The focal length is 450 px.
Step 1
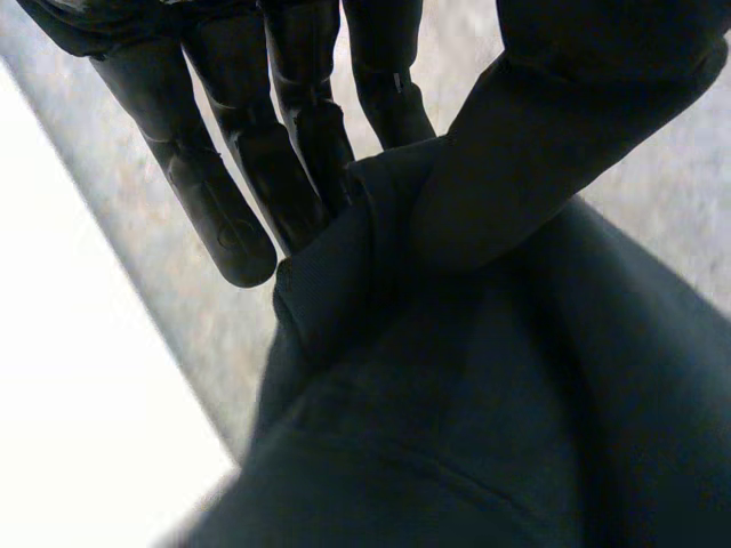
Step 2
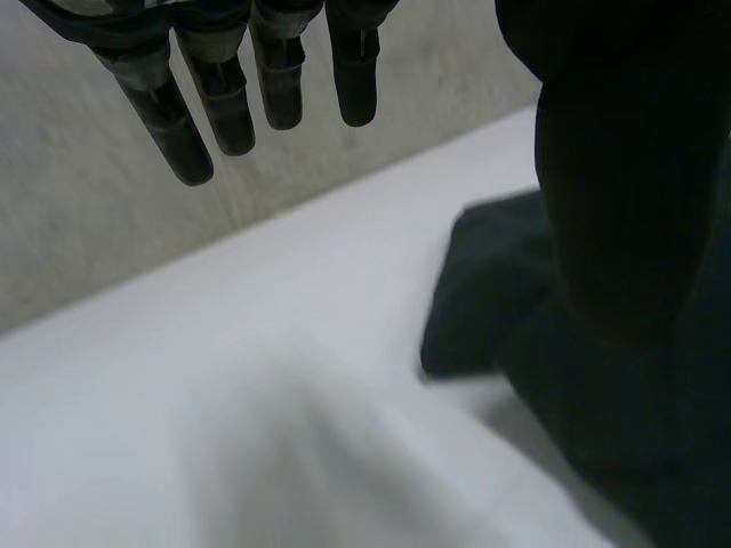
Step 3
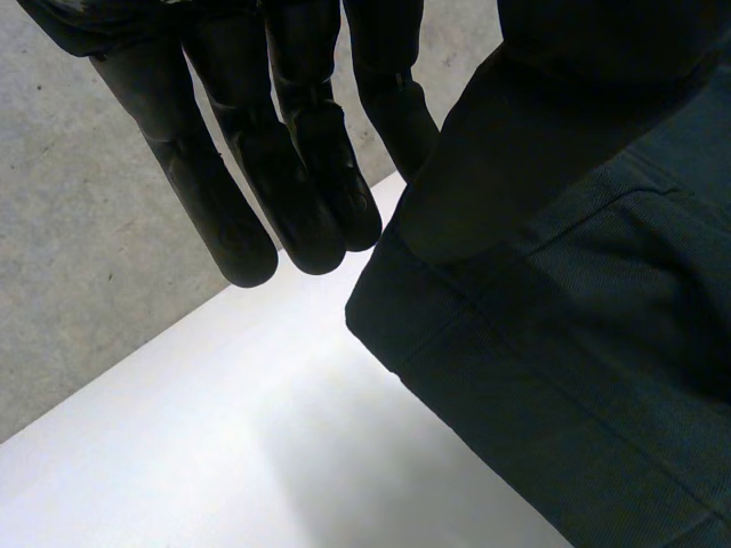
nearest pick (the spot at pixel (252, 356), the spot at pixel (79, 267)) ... The spot at pixel (252, 356).
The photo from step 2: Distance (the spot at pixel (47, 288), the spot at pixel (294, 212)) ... 33.0 cm.
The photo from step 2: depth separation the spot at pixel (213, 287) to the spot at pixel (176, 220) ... 10.8 cm.
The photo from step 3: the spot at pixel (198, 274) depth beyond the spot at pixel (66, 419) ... 10.3 cm.
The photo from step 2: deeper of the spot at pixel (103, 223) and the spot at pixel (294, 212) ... The spot at pixel (294, 212).
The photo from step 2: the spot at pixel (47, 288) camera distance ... 54.6 cm.
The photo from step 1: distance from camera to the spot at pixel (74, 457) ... 63.6 cm.
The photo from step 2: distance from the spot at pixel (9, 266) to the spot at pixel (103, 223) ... 11.1 cm.
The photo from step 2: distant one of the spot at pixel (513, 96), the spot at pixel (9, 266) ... The spot at pixel (513, 96).
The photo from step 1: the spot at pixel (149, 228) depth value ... 64.0 cm.
